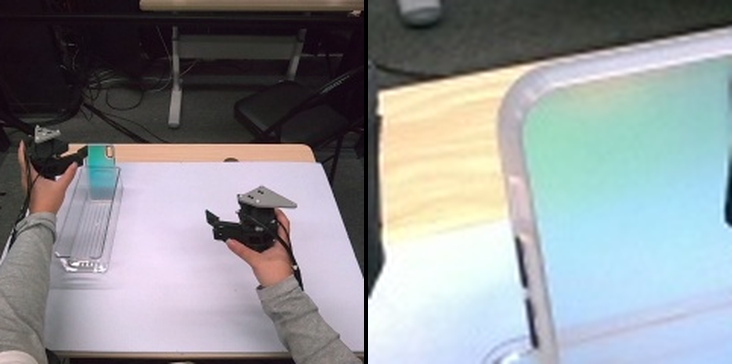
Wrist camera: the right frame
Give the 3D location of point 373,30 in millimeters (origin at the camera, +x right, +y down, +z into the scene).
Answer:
(-313, -268, 1352)

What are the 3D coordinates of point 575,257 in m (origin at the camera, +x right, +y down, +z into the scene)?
(0.005, 0.015, 0.158)

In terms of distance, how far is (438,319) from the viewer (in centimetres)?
25.4

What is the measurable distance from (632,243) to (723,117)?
0.031m

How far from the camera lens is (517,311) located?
257 millimetres

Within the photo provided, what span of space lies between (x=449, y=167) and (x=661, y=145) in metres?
0.174

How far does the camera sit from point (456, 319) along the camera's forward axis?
0.834 ft

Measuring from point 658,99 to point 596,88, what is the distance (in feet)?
0.042

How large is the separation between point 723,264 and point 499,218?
0.144 metres

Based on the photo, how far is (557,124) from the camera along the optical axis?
147 mm

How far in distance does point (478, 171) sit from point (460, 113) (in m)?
0.034

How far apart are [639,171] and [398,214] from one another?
0.538ft

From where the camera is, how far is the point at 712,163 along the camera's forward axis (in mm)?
159

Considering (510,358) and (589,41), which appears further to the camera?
(589,41)

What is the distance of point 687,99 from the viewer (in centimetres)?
15.3

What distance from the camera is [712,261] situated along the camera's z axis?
0.168 m

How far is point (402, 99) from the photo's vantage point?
342mm

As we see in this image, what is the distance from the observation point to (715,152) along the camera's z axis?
0.521ft

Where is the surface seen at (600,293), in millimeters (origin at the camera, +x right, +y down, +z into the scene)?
(10, 23, 163)
